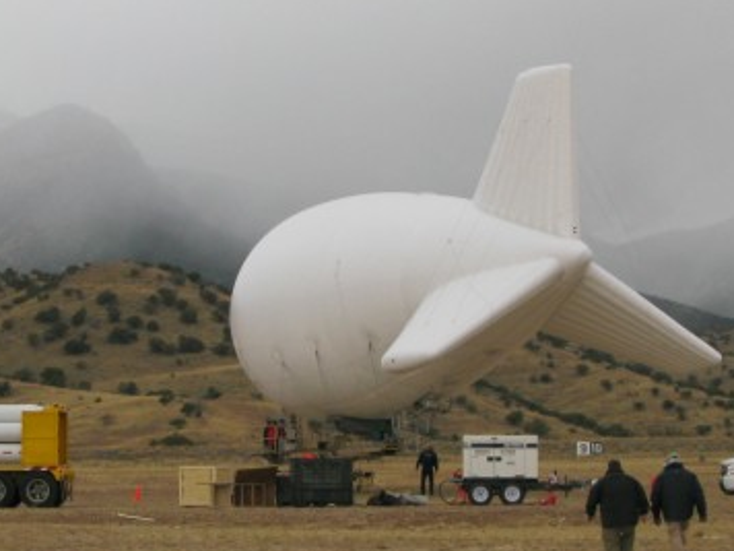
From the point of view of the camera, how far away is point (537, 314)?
38285 mm

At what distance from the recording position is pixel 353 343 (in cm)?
3891

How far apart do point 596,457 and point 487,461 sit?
110 feet

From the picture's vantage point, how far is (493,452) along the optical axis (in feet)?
140

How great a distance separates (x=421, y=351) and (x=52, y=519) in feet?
30.0

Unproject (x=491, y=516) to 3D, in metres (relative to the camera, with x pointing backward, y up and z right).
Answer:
(-36.28, -5.42, 2.80)

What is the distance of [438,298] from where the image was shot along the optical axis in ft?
122

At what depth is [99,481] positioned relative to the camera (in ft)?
190

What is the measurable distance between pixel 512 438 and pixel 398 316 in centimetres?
679

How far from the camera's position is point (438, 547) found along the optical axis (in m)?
28.0

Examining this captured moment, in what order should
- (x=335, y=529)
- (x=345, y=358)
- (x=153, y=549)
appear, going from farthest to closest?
(x=345, y=358) > (x=335, y=529) > (x=153, y=549)

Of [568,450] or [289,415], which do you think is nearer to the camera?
[289,415]

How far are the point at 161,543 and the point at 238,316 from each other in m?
13.8

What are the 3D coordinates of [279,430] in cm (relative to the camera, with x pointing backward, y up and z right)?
(-4420, -425, -241)

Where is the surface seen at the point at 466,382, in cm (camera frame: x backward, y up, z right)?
(-4077, -271, 252)

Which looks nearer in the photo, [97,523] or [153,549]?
[153,549]

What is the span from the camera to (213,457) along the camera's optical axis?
7207 centimetres

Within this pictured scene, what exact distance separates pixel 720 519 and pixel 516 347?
7.67m

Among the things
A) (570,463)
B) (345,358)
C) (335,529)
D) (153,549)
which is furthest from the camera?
(570,463)

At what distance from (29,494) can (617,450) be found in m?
42.8

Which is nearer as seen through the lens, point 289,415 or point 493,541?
point 493,541

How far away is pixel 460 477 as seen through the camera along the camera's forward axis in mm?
43590

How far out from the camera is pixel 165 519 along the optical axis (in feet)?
119
